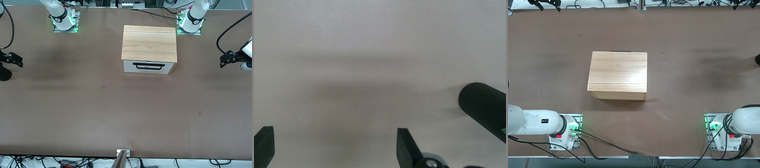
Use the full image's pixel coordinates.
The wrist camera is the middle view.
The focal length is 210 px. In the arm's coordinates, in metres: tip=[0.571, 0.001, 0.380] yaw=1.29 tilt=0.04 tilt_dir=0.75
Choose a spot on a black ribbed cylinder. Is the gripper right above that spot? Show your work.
Black ribbed cylinder: at (490, 109)
Where the gripper would land: (341, 59)
Error right in the picture ≈ 0.332 m
Error up in the picture ≈ -0.102 m
Picture right, in the arm's axes = (cos(yaw), sin(yaw)) = (cos(1.29), sin(1.29)) = (0.277, 0.961)
Picture up, in the arm's axes = (-sin(yaw), cos(yaw)) = (-0.961, 0.277)
Move = error right * picture right + error up * picture up = 0.332 * (0.277, 0.961) + (-0.102) * (-0.961, 0.277) = (0.190, 0.291) m
Target = tip + move = (0.571, 0.001) + (0.190, 0.291) = (0.761, 0.292) m
Length of the move = sqrt(0.190^2 + 0.291^2) = 0.348 m
Lined up (within 0.02 m)? 0.348 >= 0.02, so no
